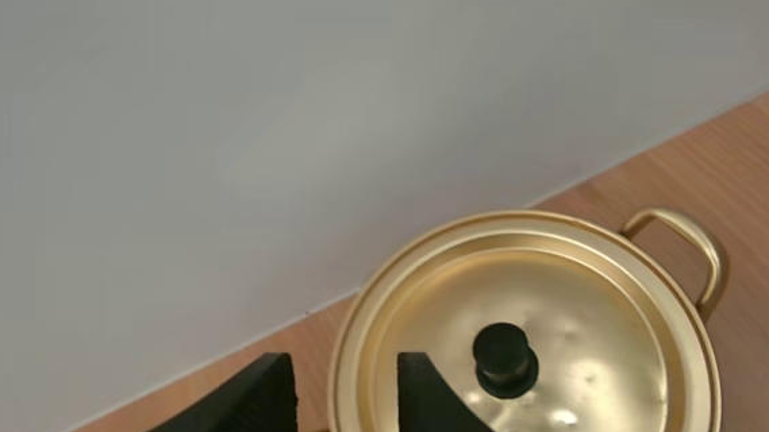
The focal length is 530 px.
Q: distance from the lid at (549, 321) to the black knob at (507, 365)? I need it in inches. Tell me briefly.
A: They're about 1.6in apart.
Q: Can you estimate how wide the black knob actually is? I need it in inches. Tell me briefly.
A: Maybe 0.9in.
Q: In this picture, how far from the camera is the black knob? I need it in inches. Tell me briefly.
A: I'd estimate 8.3in.
